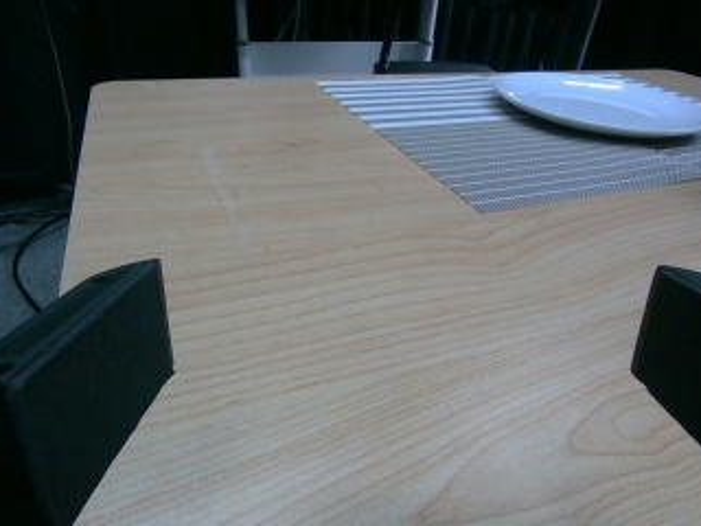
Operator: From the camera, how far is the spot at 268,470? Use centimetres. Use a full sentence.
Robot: The spot at 268,470 is at a depth of 13.9 centimetres.
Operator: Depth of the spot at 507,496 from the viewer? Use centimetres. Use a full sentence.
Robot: In this image, the depth of the spot at 507,496 is roughly 13.6 centimetres.
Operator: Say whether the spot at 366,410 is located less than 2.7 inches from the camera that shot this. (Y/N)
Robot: N.
